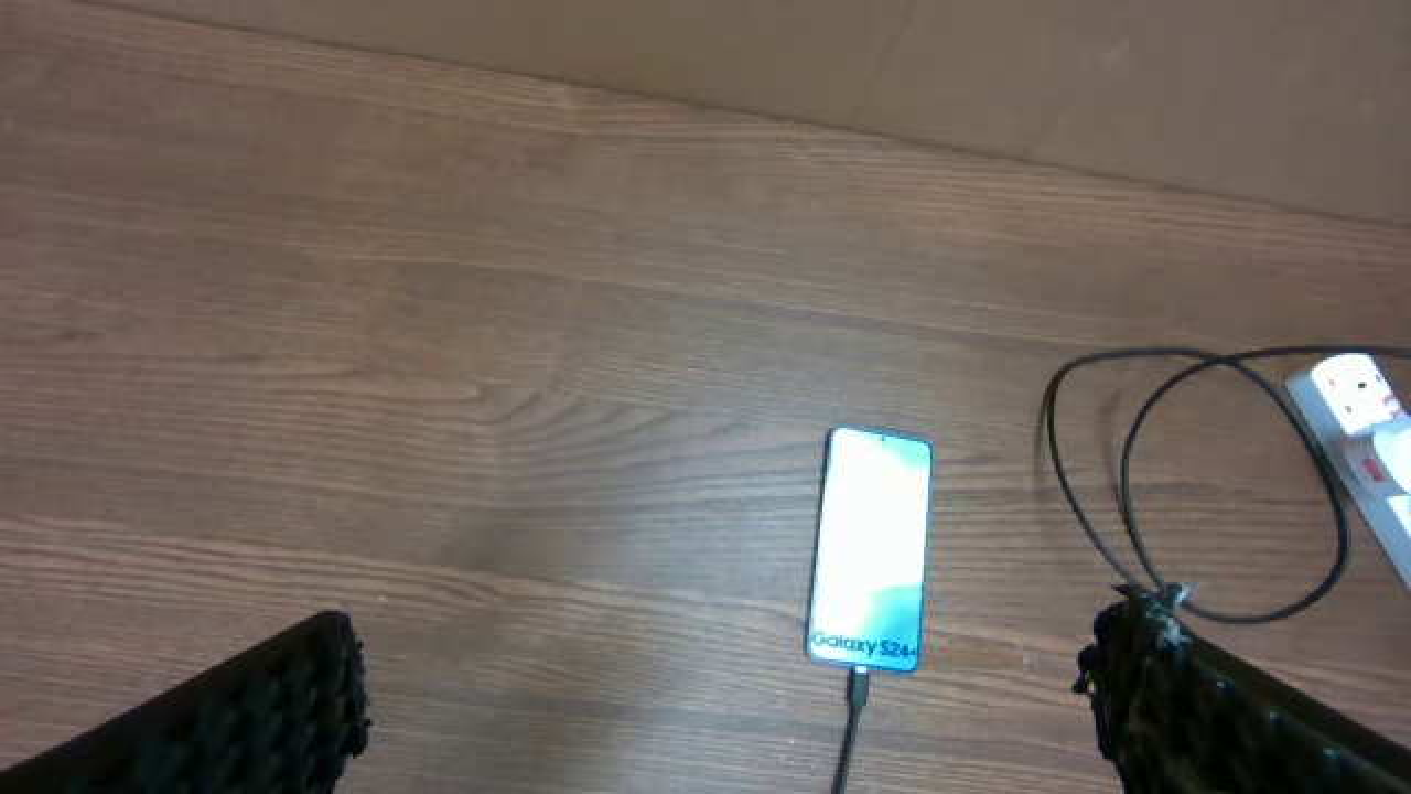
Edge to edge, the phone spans 7.5 cm.
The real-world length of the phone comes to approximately 15.7 cm.
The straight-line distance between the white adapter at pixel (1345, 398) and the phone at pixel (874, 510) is 37.3 cm.
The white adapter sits 53.0 cm from the camera.
